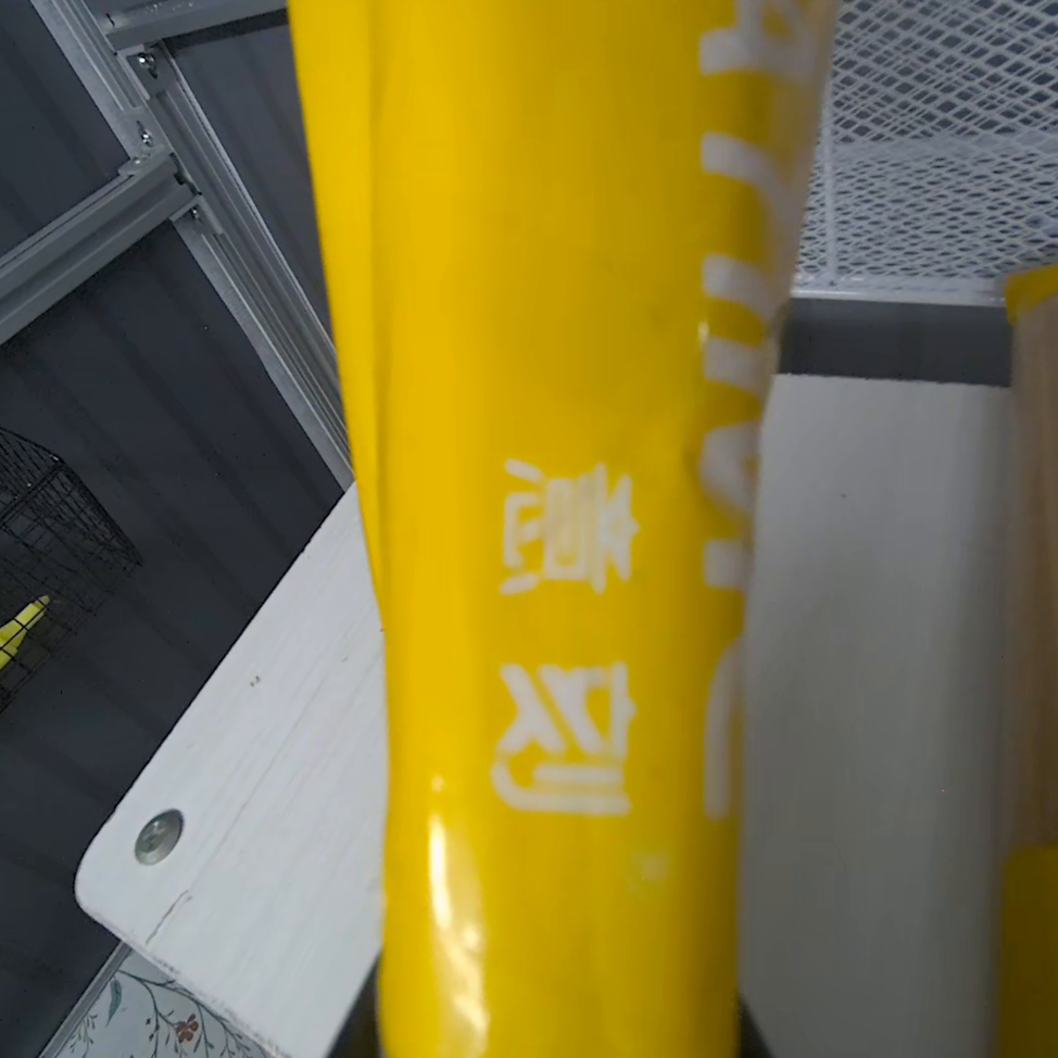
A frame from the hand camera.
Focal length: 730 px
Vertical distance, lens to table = 6.0 inches
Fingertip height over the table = 2.1 inches
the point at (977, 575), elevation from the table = 0.0 inches
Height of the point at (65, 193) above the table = 1.2 inches
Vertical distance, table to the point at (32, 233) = 0.9 inches
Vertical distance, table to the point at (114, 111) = 2.1 inches
